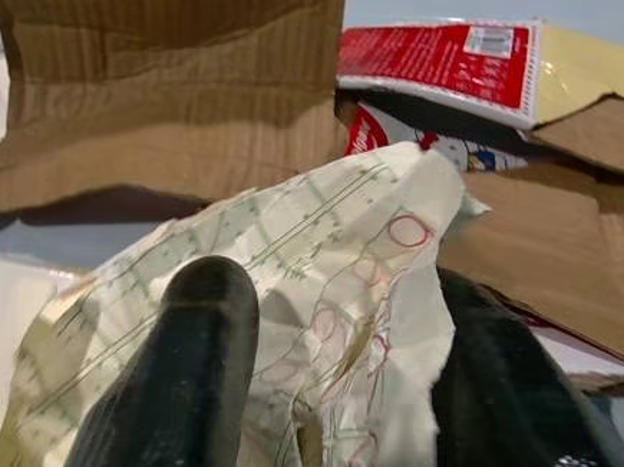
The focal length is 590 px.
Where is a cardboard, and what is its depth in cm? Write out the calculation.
Position in the image: (175, 75)
Edges: (9, 72), (334, 72)
Size in the image = 334 − 9 = 325 px
Actual size ≈ 10.7 cm
Distance from the camera = focal length × actual size ÷ size in the image = 590 × 10.7 ÷ 325 = 19.4 cm
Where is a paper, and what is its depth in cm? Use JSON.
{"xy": [334, 244], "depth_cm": 12.2}
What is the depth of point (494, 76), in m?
0.20
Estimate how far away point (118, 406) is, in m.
0.07
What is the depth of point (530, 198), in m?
0.18
